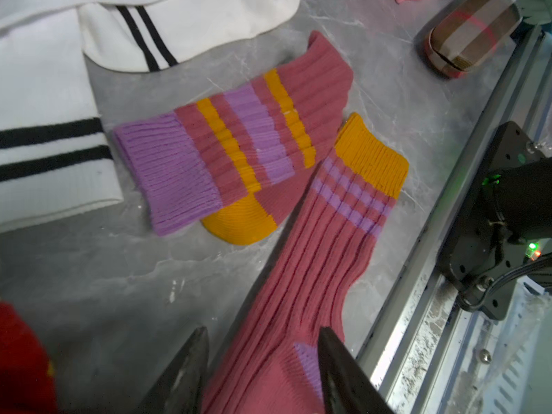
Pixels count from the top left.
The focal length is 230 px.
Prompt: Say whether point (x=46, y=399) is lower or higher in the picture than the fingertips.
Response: lower

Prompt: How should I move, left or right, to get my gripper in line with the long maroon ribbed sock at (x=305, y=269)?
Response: right

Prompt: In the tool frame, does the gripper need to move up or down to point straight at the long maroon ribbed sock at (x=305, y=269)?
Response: down

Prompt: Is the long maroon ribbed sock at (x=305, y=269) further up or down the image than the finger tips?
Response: up

